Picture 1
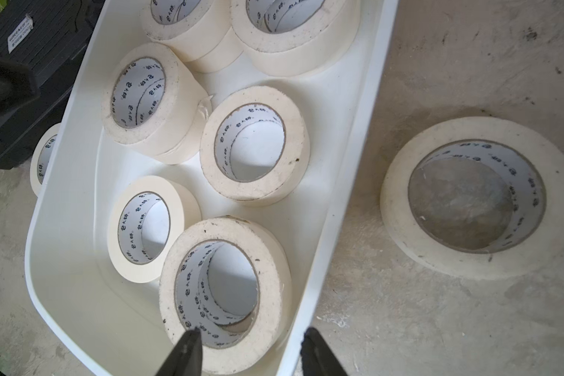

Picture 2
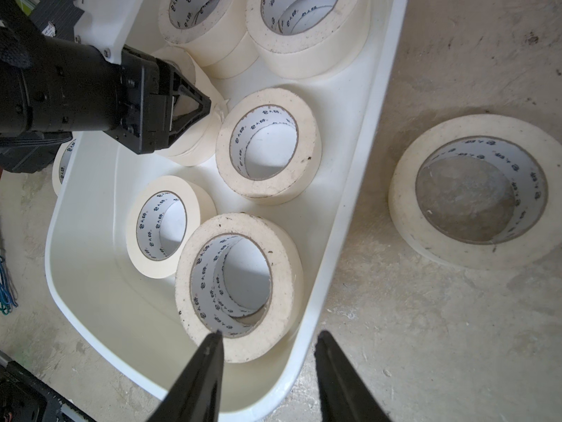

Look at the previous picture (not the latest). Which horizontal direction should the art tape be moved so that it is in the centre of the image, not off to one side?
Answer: Right
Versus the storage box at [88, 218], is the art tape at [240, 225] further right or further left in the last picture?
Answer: Right
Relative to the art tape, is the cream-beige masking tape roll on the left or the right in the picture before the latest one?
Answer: Right
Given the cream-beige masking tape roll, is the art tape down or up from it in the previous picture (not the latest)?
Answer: Up
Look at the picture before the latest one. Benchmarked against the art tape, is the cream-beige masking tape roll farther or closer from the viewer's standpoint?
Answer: Closer
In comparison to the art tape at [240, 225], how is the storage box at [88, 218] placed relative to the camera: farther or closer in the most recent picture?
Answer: Farther
